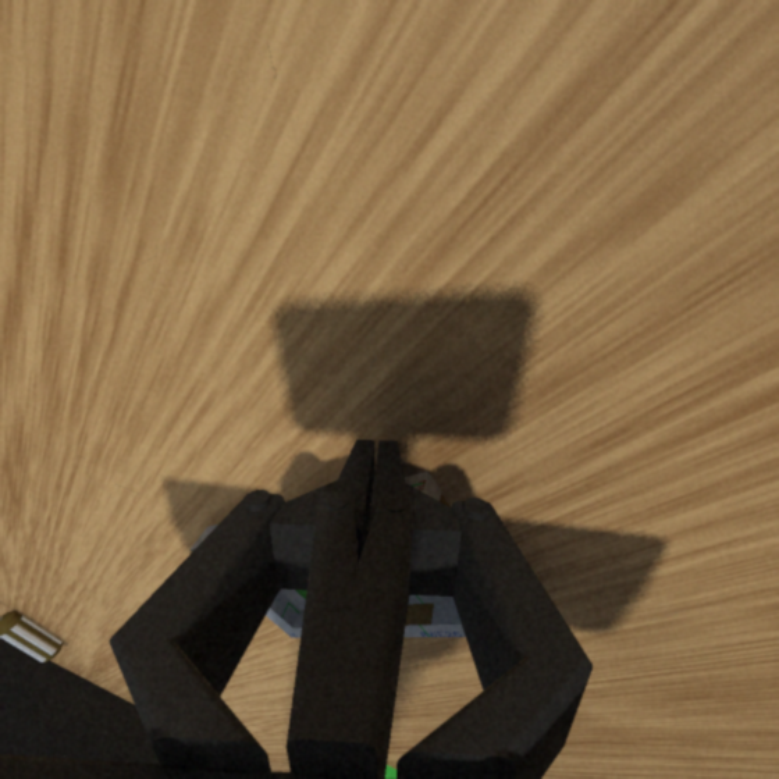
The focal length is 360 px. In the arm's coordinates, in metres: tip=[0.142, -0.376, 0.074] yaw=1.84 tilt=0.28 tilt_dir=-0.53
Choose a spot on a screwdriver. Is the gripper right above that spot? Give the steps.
Screwdriver: at (29, 636)
Where the gripper would land: (381, 454)
Offset right in the picture ≈ -0.323 m
Offset up in the picture ≈ -0.285 m
Picture right, in the arm's axes = (cos(yaw), sin(yaw)) = (cos(1.84), sin(1.84)) = (-0.266, 0.964)
Picture up, in the arm's axes = (-sin(yaw), cos(yaw)) = (-0.964, -0.266)
Move = offset right * picture right + offset up * picture up = -0.323 * (-0.266, 0.964) + (-0.285) * (-0.964, -0.266) = (0.361, -0.236) m
New position = tip + move = (0.142, -0.376) + (0.361, -0.236) = (0.503, -0.612) m
Distance to move = sqrt(0.361^2 + (-0.236)^2) = 0.431 m
Lined up (within 0.02 m)? 0.431 >= 0.02, so no
